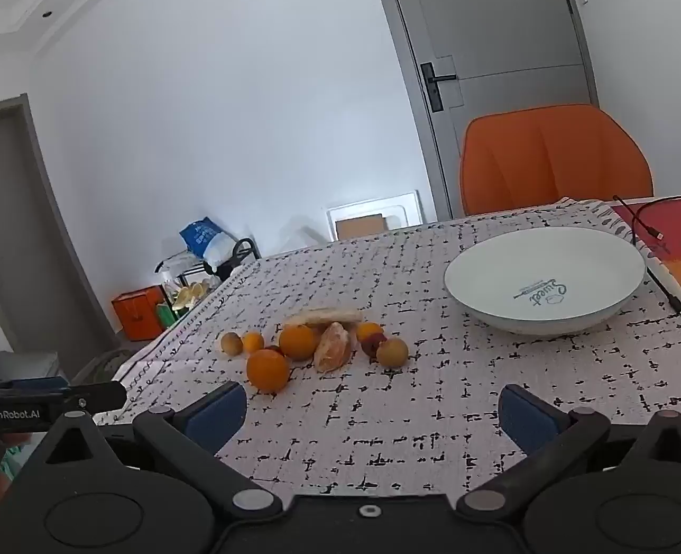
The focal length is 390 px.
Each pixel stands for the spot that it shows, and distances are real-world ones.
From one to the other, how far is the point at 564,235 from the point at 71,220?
2940mm

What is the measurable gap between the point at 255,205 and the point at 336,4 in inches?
44.18

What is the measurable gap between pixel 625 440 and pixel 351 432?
0.760ft

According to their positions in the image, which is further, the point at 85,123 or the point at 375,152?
the point at 85,123

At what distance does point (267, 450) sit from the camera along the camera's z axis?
0.284m

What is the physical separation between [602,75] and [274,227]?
1.801 metres

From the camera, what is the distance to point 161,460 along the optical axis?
68 mm

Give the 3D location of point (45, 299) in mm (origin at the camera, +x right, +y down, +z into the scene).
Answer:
(-2002, 125, 2119)

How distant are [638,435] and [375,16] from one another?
1906 millimetres

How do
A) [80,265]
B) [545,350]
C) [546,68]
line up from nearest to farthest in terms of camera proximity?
[545,350], [546,68], [80,265]

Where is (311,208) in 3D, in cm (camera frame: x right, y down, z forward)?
(-15.2, -35.0, 201.1)

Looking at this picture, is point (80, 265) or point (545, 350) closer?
point (545, 350)

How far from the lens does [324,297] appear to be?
1.646 ft

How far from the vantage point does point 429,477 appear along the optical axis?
8.55 inches

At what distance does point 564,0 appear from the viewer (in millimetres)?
1240

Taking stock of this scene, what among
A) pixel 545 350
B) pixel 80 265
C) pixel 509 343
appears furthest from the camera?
pixel 80 265

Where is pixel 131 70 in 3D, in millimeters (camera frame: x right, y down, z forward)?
(-1274, -1243, 1898)

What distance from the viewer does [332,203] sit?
196.8 cm

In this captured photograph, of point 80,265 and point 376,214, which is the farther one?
point 80,265

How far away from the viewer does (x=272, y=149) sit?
1927 mm

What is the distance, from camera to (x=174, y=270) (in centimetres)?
214.1

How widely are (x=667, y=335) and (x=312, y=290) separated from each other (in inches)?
17.06

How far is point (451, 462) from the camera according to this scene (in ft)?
0.729
